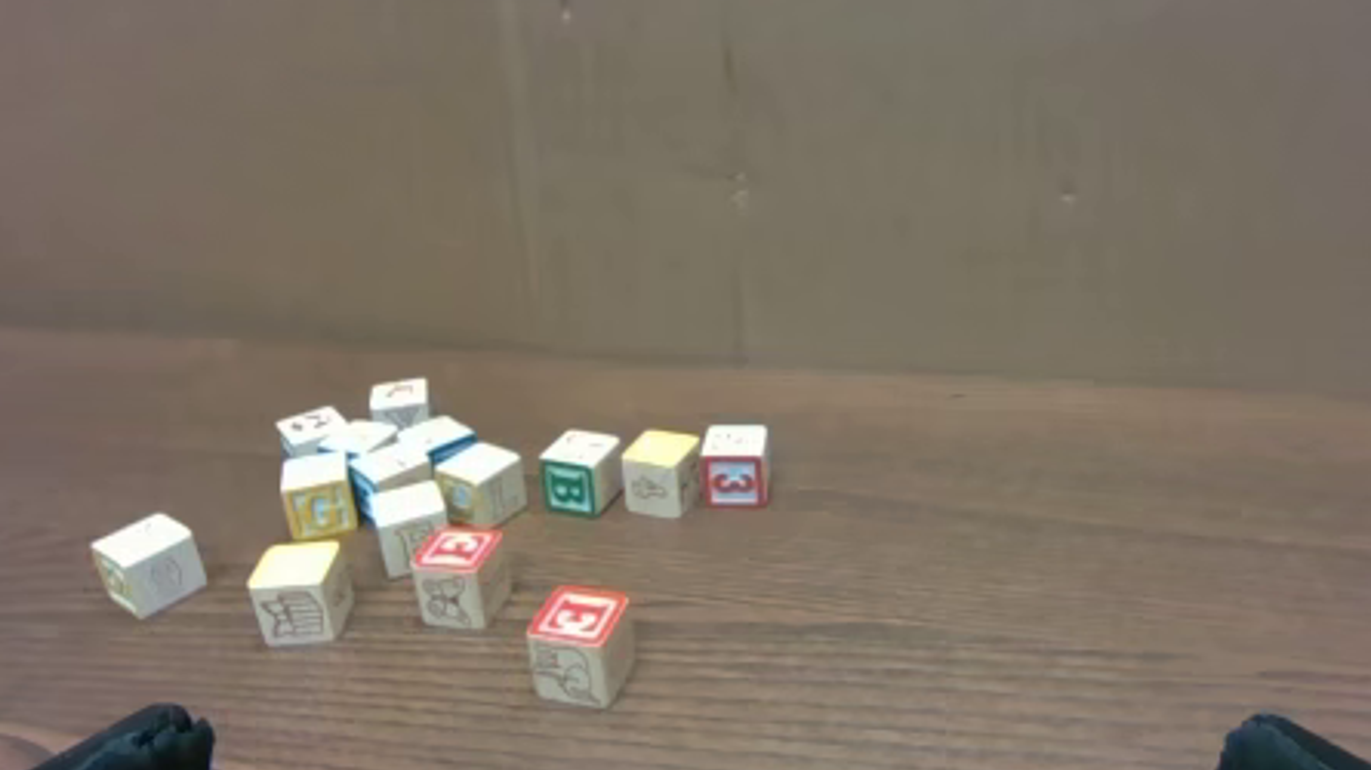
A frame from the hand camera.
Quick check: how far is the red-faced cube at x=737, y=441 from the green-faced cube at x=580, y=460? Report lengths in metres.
That's roughly 0.077 m.
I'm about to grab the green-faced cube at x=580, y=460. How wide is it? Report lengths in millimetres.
I'd put it at 37 mm.
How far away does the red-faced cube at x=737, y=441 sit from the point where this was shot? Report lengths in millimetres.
I'd estimate 491 mm.
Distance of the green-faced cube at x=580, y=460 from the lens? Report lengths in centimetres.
Close to 48.7 cm.
